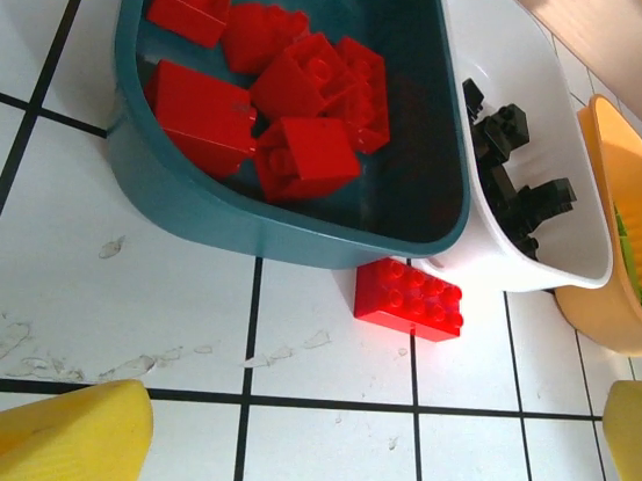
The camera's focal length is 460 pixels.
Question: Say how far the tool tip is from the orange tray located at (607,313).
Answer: 317 millimeters.

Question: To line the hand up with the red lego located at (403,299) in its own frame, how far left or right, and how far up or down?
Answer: 16 millimeters to the right and 66 millimeters down.

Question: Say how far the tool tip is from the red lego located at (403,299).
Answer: 150 millimeters.

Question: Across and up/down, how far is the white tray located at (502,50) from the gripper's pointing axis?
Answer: 115 millimeters to the right and 39 millimeters up.

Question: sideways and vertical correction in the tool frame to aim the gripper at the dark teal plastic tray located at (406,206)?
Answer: 18 millimeters to the right and 25 millimeters down.

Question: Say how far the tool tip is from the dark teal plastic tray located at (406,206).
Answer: 167 millimeters.

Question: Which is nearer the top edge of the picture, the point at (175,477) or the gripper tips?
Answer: The gripper tips.

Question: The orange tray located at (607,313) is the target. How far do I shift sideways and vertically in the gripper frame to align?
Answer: 181 millimeters to the right and 138 millimeters down.

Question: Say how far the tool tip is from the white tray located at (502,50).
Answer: 390 millimeters.

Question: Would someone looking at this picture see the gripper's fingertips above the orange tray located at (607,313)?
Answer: No.

